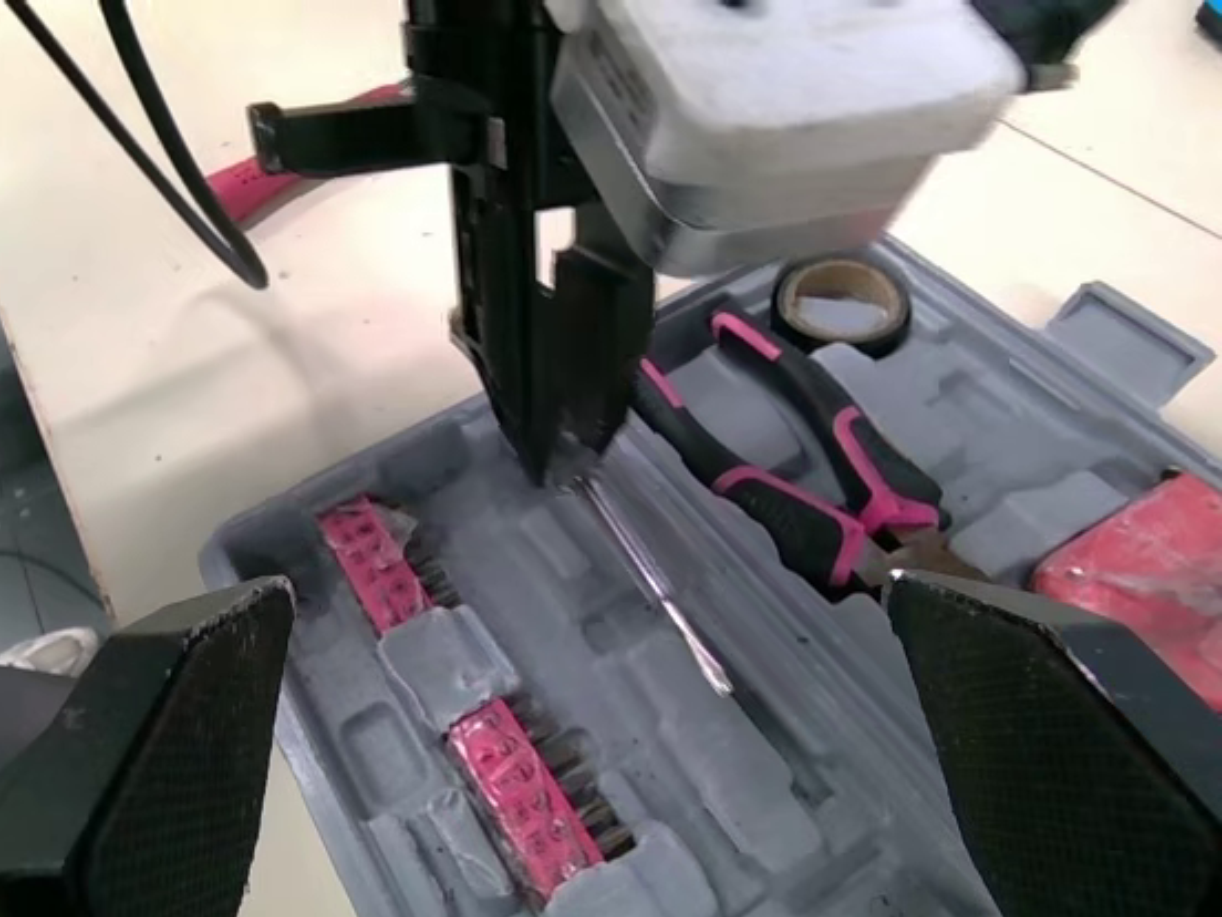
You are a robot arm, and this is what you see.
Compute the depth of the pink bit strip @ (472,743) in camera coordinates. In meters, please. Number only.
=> 0.208
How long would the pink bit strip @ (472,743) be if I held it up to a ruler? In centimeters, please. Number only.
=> 4.4
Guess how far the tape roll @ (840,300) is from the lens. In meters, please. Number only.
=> 0.291
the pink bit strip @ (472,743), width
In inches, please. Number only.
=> 0.7
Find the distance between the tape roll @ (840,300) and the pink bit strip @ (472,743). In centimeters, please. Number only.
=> 19.6
